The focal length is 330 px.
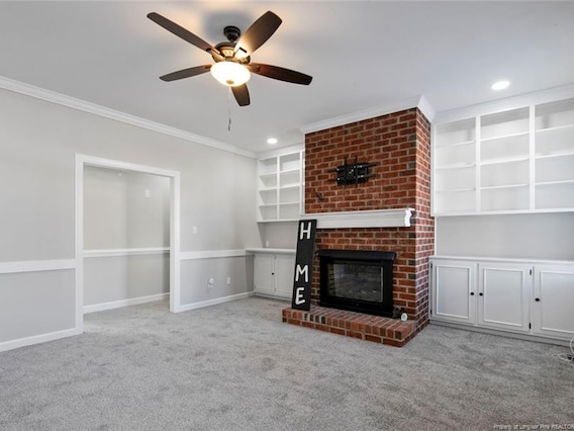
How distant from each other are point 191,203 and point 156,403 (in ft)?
10.6

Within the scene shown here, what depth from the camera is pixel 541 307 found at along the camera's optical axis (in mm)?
3506

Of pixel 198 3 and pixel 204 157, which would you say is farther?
pixel 204 157

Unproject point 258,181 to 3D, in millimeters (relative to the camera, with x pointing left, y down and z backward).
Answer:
(556, -647, -6285)

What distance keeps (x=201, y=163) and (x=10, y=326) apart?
314 cm

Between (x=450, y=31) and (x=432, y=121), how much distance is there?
1.88 metres

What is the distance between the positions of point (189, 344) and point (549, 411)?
2993mm

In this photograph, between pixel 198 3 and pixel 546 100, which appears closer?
pixel 198 3

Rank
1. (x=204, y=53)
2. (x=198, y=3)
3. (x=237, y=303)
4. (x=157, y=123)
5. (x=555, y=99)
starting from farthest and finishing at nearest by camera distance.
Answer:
1. (x=237, y=303)
2. (x=157, y=123)
3. (x=555, y=99)
4. (x=204, y=53)
5. (x=198, y=3)

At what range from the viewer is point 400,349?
10.8 ft

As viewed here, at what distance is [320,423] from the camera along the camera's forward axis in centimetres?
205

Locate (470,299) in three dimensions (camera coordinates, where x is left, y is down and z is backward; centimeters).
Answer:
(-213, 98, -388)

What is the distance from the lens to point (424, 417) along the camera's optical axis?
83.5 inches

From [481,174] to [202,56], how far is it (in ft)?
11.4

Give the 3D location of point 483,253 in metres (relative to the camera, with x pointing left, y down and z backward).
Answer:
(-2.39, 0.46, -4.08)

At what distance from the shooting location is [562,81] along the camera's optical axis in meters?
3.38

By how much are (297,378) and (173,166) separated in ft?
11.4

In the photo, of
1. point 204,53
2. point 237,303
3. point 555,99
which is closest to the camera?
point 204,53

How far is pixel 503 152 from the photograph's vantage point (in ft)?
13.2

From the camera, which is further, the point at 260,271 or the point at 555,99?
the point at 260,271

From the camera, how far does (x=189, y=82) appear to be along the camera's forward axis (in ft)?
11.0

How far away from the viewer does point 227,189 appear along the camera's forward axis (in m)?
5.71

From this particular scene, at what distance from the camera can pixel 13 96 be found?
332cm
